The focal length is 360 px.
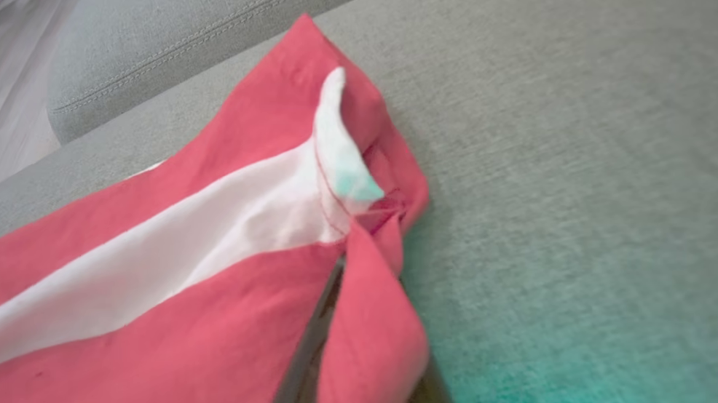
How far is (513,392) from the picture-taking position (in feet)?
0.245

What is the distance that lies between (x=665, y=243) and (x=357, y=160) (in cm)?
7.7

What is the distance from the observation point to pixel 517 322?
0.082m

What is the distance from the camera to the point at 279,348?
0.084 metres

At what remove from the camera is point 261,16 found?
336mm

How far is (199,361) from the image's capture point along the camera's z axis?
0.086m

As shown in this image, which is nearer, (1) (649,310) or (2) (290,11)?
(1) (649,310)

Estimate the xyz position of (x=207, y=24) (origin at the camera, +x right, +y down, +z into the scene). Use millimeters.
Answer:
(-139, -162, 340)

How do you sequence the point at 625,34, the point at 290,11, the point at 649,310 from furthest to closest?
the point at 290,11
the point at 625,34
the point at 649,310

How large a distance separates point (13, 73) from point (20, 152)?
762 mm

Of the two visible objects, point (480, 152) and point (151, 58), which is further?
point (151, 58)

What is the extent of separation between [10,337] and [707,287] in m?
0.184

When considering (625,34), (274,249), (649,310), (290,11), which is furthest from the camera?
(290,11)

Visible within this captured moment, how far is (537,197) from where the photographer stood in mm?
99

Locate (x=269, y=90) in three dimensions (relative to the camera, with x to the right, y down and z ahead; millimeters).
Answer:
(-30, -37, 125)

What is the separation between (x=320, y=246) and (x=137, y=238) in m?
0.056

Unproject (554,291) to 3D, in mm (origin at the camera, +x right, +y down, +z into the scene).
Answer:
(47, 22, 84)

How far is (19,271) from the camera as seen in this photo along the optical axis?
0.122 metres

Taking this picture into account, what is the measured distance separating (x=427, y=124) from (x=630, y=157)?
60 millimetres

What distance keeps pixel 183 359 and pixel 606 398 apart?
0.322ft

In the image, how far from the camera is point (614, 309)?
0.078 metres

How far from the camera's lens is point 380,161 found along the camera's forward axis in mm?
107

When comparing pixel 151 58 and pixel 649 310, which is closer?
pixel 649 310
